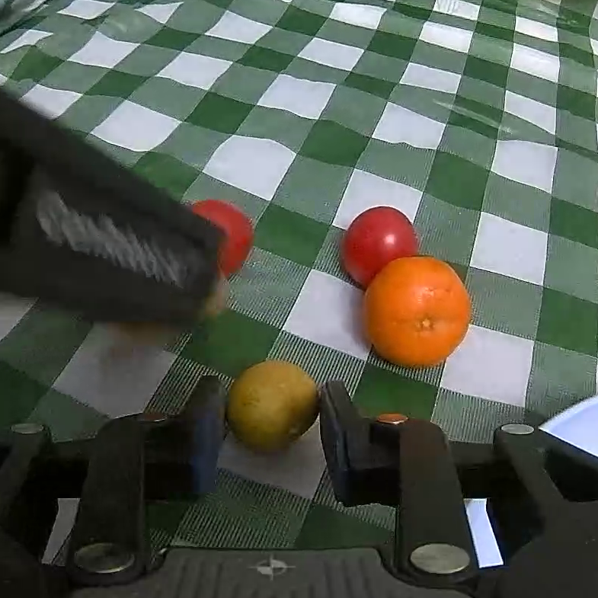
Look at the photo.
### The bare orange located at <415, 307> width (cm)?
It measures about 3.7 cm.

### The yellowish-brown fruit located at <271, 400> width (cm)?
It measures about 2.4 cm.

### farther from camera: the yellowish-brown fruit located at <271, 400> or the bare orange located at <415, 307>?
The farther one is the bare orange.

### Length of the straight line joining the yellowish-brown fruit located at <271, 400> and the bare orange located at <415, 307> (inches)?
Close to 2.8 in.

